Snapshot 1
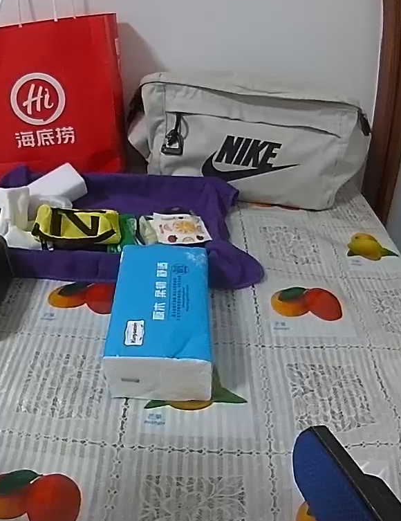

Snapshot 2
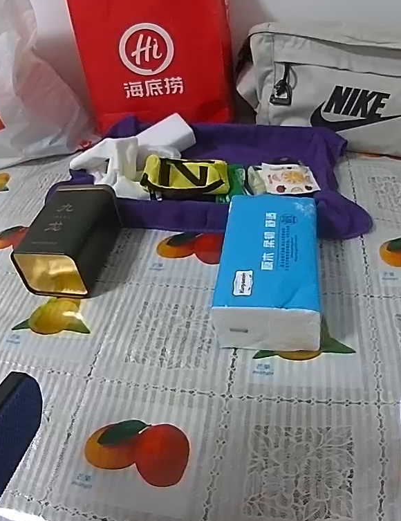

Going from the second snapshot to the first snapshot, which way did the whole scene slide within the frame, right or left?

left

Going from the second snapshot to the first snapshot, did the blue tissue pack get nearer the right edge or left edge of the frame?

left edge

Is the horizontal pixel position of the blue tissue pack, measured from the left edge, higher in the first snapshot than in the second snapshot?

no

